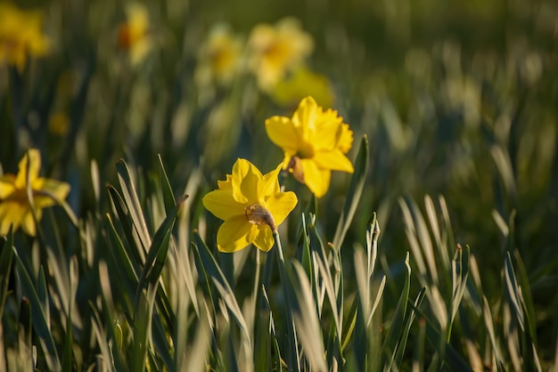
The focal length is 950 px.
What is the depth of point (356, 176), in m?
0.884
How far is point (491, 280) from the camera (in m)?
1.106
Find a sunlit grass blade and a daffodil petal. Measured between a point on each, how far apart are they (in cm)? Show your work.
Sunlit grass blade: pixel (353, 192), depth: about 89.3 cm
Daffodil petal: pixel (246, 181), depth: about 80.0 cm
Difference in the image plane: about 9.8 cm
Depth difference = 89.3 - 80.0 = 9.3 cm
Straight-line distance = sqrt(difference in the image plane^2 + depth difference^2) = sqrt(9.8^2 + 9.3^2) = 13.5 cm
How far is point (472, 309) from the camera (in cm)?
93.3
